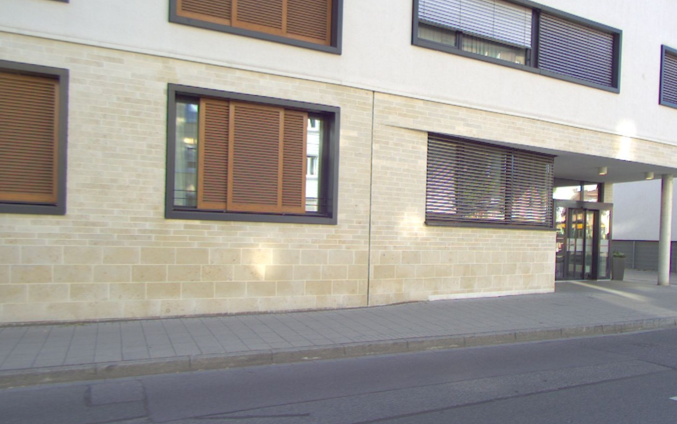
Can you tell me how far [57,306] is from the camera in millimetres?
7496

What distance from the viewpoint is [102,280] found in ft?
25.4

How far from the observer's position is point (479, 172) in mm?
11529

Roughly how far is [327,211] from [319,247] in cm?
65

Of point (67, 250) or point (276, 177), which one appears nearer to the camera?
point (67, 250)

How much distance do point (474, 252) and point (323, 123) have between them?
4.44 metres

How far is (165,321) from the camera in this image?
7.85 m

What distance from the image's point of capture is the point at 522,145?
11.9 metres

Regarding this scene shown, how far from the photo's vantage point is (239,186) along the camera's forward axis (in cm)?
882

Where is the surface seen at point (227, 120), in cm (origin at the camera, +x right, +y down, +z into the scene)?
(-190, -149, 876)

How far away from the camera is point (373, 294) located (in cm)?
973

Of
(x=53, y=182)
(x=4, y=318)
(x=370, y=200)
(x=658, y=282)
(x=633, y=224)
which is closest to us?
(x=4, y=318)

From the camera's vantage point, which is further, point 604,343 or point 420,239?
point 420,239

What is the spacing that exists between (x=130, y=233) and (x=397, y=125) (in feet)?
17.3

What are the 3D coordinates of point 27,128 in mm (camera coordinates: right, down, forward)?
(-4635, -1177, 7643)

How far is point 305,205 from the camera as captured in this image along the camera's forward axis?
9.83 meters

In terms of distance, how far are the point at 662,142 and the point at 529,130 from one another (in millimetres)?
5228

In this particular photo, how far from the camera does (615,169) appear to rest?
15554 millimetres

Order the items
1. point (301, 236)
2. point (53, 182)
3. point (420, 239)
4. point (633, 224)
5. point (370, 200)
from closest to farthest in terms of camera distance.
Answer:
1. point (53, 182)
2. point (301, 236)
3. point (370, 200)
4. point (420, 239)
5. point (633, 224)

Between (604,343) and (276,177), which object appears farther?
(276,177)

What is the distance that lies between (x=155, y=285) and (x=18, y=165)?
8.53 feet

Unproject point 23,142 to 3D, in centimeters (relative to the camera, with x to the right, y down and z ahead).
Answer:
(-468, -99, 762)

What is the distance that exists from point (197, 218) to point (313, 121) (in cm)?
304
